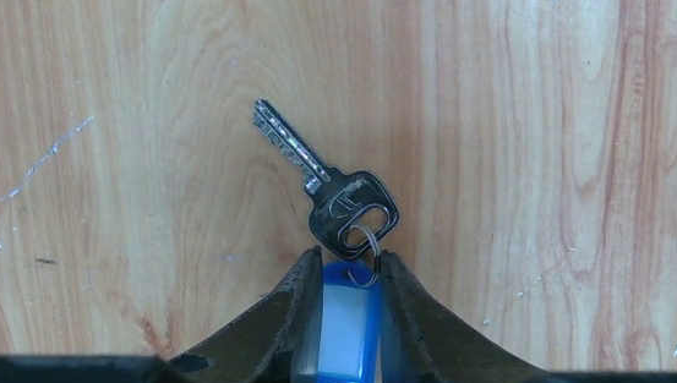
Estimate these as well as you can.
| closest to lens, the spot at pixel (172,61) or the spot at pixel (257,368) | The spot at pixel (257,368). |
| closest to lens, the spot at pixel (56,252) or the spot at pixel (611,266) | The spot at pixel (611,266). |
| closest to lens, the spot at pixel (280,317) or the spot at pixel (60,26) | The spot at pixel (280,317). |
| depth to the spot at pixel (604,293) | 146 mm. |
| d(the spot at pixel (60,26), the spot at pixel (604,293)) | 177 mm. |
